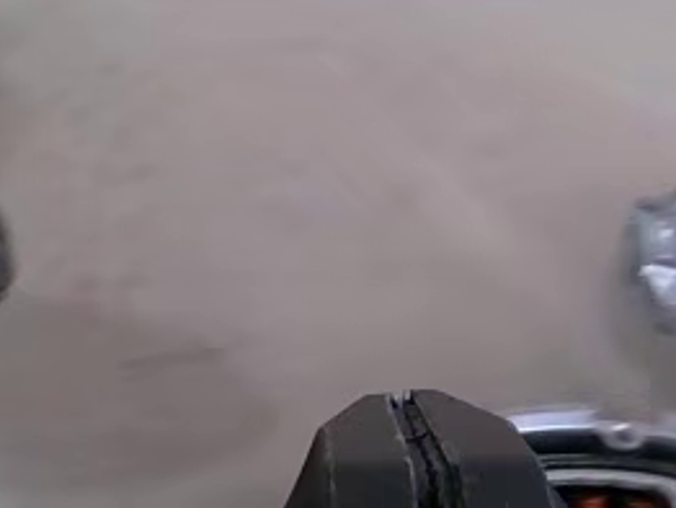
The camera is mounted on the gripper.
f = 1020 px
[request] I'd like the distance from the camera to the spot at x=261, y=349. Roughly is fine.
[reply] 166 mm
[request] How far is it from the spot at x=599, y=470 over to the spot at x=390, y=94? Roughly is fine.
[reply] 110 mm
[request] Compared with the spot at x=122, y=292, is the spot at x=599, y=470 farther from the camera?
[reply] no
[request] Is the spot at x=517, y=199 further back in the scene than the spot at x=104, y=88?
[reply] no
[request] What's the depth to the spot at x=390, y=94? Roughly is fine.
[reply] 222 mm
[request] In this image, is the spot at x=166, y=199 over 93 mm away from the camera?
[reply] yes
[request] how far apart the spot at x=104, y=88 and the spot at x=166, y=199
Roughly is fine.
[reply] 42 mm
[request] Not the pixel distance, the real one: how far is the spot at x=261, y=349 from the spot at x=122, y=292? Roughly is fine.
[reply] 28 mm
